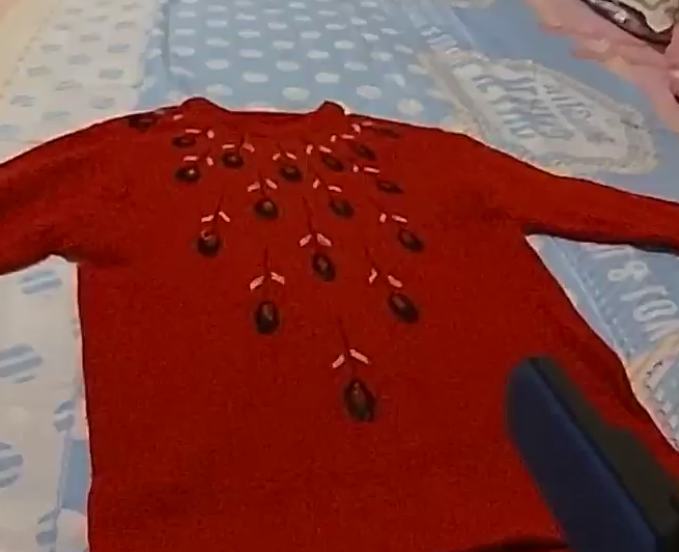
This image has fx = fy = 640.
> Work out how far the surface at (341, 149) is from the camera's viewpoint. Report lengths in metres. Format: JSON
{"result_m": 0.555}
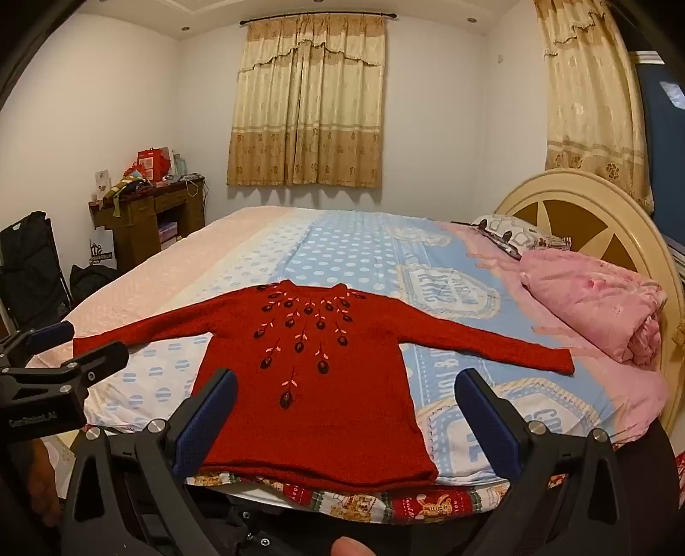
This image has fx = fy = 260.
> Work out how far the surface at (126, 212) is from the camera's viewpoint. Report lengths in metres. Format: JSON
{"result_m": 1.434}
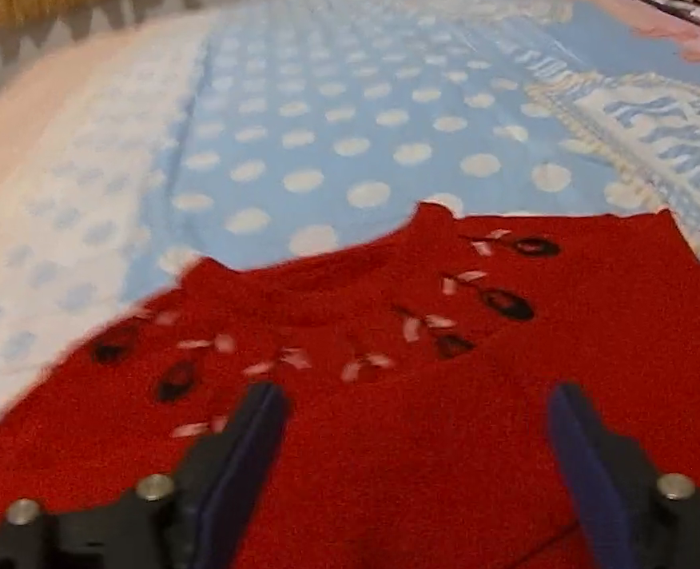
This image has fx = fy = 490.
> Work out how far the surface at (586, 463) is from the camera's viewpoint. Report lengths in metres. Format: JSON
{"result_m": 0.083}
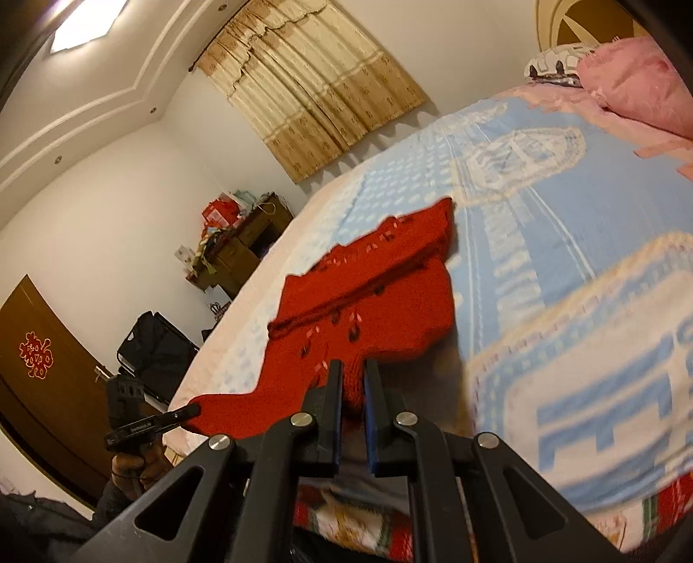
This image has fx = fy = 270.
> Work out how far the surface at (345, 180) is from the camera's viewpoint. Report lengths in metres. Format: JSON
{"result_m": 1.346}
